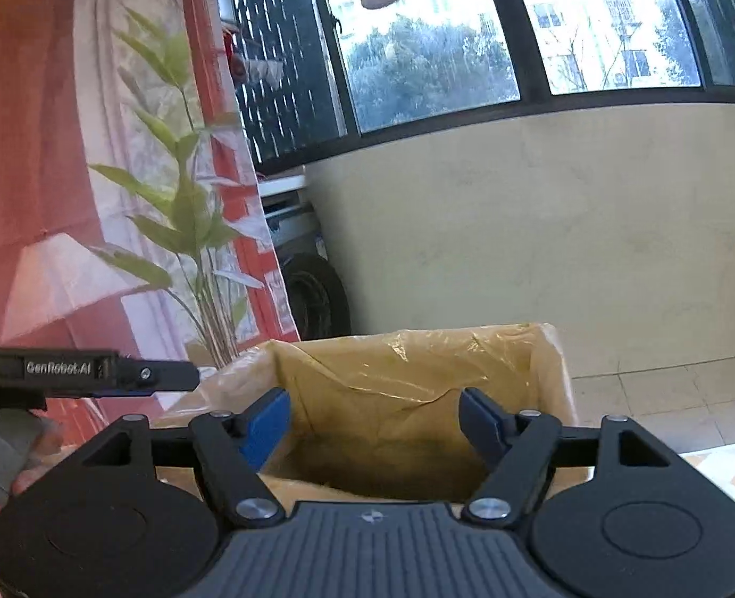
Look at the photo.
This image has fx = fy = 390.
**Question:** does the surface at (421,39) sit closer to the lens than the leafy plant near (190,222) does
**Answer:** No.

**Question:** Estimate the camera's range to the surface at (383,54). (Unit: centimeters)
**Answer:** 136.7 centimeters.

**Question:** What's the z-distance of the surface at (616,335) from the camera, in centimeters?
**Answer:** 123.7 centimeters.

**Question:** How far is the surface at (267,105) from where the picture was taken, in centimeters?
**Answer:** 164.5 centimeters.

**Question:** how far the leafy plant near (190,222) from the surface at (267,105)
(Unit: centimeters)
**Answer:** 123.2 centimeters.

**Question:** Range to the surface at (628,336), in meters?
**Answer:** 1.220 meters.

